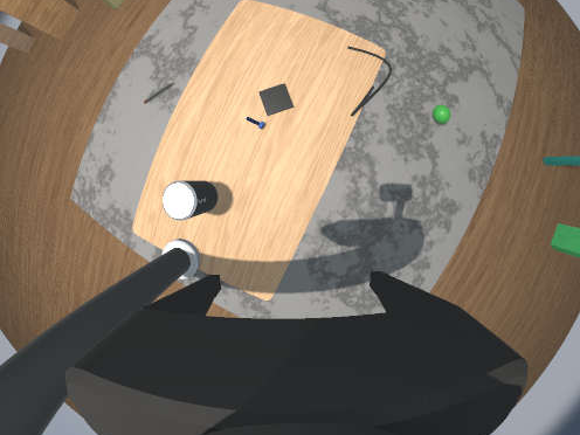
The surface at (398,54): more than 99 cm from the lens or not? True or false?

False.

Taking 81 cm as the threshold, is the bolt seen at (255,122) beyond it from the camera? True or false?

False.

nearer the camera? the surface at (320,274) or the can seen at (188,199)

can seen at (188,199)

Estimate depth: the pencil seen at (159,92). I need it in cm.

45.6

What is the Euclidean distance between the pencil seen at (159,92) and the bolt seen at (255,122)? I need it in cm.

24.9

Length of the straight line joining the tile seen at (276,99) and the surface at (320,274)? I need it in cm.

37.4

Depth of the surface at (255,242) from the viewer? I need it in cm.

50.2

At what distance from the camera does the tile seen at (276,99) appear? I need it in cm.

45.7

